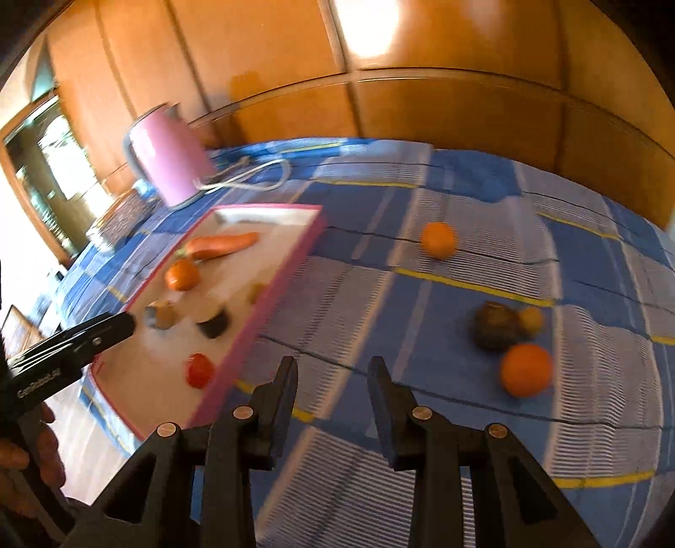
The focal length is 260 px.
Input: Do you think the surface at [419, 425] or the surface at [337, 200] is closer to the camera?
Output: surface at [419, 425]
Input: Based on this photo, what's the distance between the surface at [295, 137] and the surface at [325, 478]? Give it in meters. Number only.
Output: 0.580
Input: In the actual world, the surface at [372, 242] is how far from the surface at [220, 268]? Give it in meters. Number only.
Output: 0.180
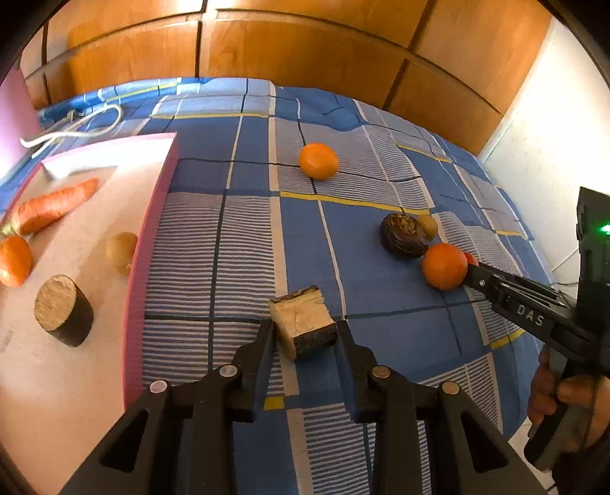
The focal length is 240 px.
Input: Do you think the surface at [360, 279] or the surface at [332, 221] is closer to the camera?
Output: surface at [360, 279]
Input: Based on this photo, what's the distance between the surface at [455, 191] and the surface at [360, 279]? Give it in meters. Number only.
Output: 0.262
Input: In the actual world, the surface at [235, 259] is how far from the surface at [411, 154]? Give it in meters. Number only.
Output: 0.313
